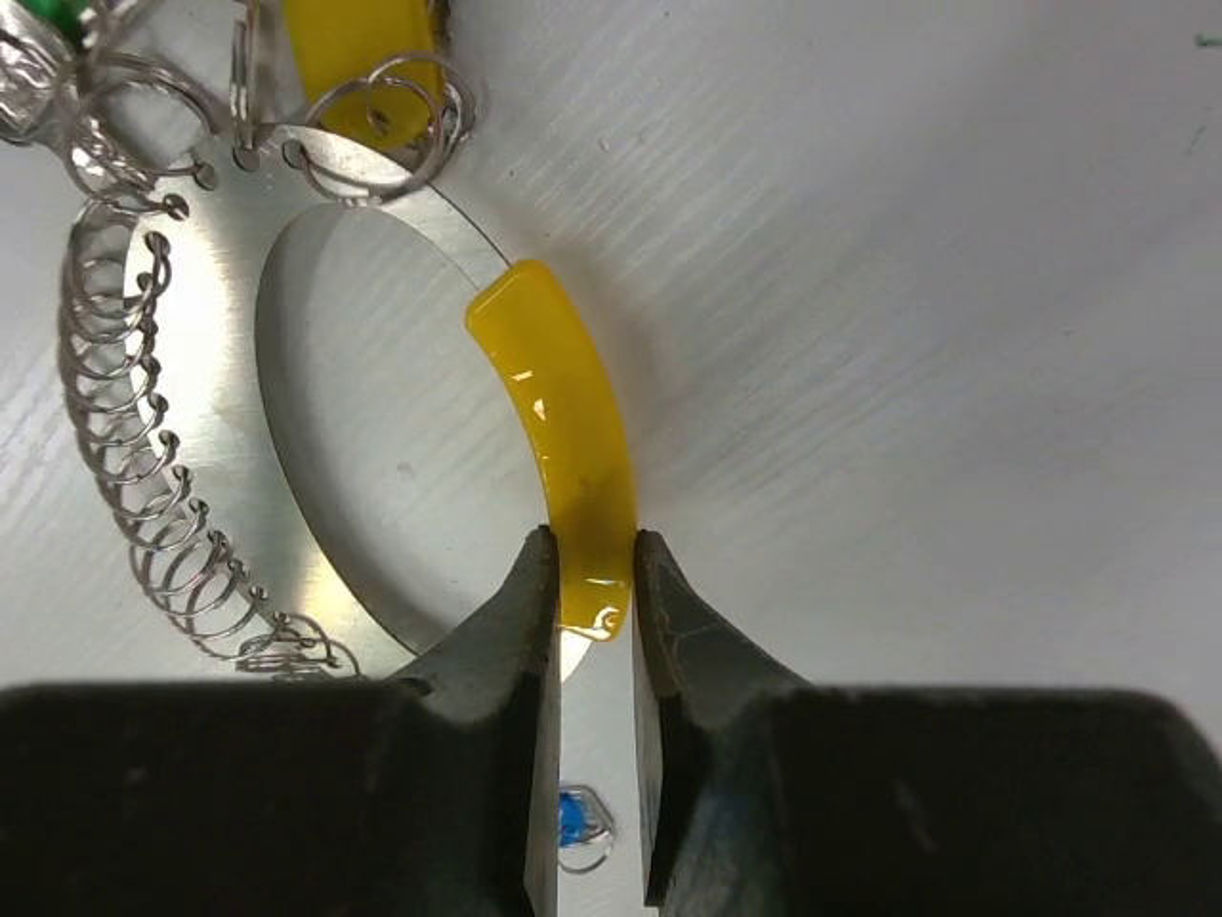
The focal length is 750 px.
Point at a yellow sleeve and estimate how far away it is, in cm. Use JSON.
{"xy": [564, 409], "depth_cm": 13.2}
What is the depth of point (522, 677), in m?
0.08
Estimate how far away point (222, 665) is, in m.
0.19
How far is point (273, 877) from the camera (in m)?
0.03
